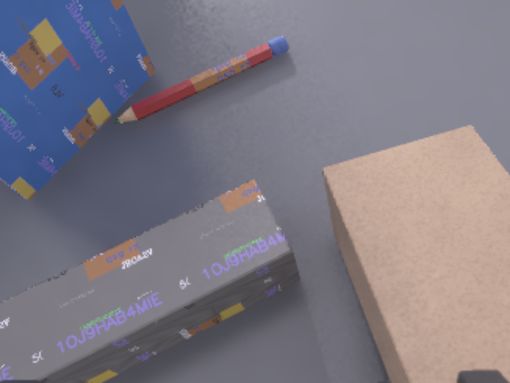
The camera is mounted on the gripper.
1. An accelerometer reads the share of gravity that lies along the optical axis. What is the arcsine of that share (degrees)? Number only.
61
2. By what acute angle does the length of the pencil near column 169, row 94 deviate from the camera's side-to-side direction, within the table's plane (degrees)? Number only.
26
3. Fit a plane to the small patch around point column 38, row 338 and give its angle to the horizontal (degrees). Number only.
0
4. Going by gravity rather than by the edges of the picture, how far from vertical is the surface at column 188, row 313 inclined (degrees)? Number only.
1
